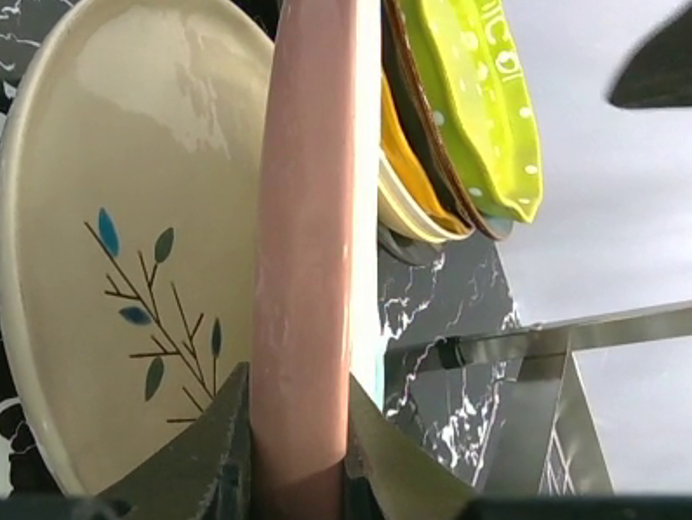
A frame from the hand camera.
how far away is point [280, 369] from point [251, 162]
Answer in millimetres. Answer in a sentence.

The Euclidean distance from point [251, 162] to point [280, 369] measures 174 mm.

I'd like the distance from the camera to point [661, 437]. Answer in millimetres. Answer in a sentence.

Looking through the camera, point [661, 437] is about 659 mm away.

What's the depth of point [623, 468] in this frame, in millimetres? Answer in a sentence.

From where the picture was taken, point [623, 468] is about 686 mm away.

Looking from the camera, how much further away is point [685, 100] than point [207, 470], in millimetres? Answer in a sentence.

Behind point [207, 470], at a greater camera distance, sits point [685, 100], by 29 mm.

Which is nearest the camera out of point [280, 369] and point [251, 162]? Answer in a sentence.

Depth-wise, of point [280, 369] and point [251, 162], the nearer is point [280, 369].

